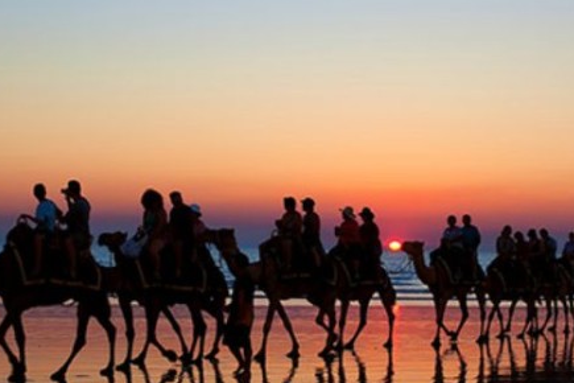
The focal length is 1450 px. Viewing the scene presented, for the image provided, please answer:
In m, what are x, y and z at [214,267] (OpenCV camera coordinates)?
(-1.23, 1.28, 24.45)

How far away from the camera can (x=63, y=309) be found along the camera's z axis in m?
46.4

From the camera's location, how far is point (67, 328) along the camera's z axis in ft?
114

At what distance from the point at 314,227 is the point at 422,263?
6.30 m

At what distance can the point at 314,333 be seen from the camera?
34039mm

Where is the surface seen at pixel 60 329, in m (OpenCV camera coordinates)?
(-5.35, 3.25, 34.02)

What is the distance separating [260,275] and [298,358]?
160 centimetres

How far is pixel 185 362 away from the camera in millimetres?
23030

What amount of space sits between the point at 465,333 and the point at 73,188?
15922 millimetres

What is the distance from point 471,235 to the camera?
3400 centimetres

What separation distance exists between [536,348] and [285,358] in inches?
259

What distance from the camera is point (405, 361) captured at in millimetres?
25361

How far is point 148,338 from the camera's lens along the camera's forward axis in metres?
22.9

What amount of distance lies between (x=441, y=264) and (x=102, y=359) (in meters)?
9.49

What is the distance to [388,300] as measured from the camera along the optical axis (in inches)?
1189

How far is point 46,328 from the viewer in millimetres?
34613

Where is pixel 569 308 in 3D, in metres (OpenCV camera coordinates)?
(7.82, 3.23, 40.06)
